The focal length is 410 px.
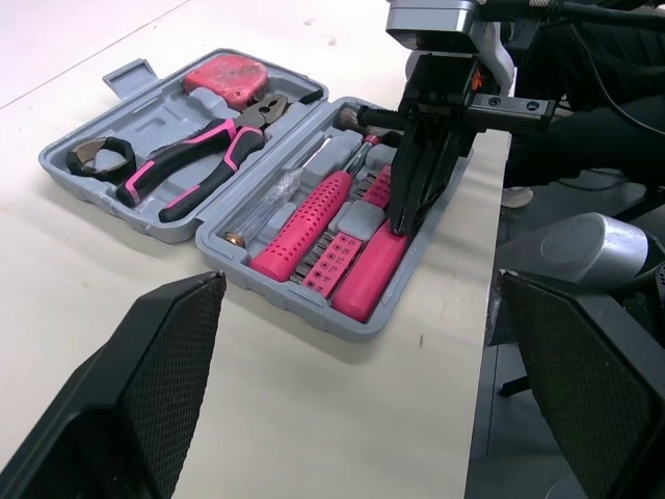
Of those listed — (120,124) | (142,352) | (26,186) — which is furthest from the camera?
(120,124)

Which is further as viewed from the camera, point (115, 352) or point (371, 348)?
point (371, 348)

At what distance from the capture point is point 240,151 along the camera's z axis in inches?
11.44

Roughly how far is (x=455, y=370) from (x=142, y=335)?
7.32 inches

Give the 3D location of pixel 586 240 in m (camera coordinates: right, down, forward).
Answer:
(0.220, -0.007, 0.352)

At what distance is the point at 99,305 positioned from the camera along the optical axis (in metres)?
0.217

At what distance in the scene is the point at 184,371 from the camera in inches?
3.00

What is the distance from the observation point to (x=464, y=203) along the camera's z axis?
0.300 meters

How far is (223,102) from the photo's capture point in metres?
0.326

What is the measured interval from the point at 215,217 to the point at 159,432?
0.190 metres

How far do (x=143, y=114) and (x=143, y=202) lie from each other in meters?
0.094

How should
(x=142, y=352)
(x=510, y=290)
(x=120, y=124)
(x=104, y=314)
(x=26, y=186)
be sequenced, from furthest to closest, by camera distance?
(x=120, y=124), (x=26, y=186), (x=104, y=314), (x=510, y=290), (x=142, y=352)

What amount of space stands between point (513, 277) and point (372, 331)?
0.375 feet

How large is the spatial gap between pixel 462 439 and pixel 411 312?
0.233 feet

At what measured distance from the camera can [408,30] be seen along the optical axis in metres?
0.182

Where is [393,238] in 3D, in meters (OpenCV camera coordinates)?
(0.036, -0.006, 0.245)

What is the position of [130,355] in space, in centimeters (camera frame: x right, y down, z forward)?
(-3.1, 1.6, 6.2)

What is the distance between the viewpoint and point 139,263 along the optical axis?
0.776 feet

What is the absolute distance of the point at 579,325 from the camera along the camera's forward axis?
0.070 meters

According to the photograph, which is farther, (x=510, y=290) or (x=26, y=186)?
(x=26, y=186)

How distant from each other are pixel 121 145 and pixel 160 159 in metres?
0.034

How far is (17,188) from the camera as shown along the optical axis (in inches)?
10.38

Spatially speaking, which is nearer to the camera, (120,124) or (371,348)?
(371,348)
